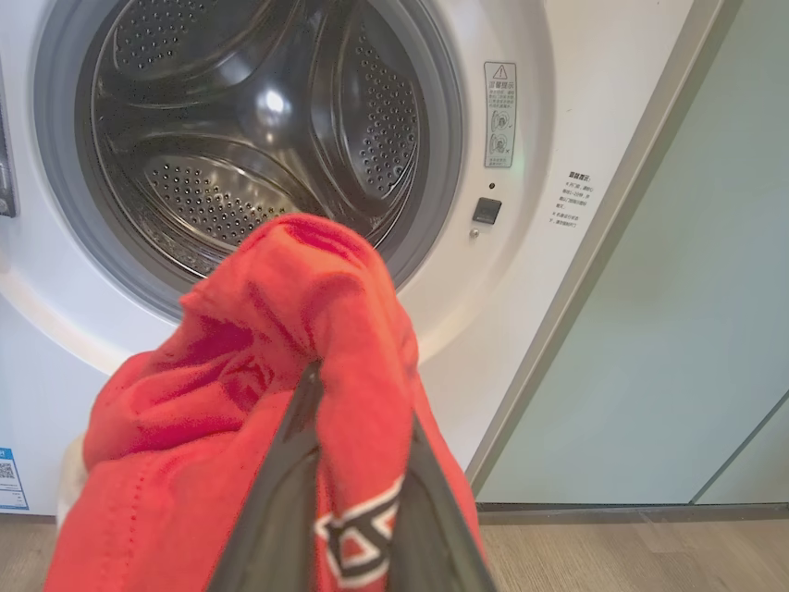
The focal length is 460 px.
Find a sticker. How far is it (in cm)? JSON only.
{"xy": [499, 70], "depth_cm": 34.8}
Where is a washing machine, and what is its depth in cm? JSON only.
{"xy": [80, 137], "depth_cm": 33.9}
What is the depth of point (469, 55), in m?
0.340
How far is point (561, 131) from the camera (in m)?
0.363
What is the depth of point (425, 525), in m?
0.067
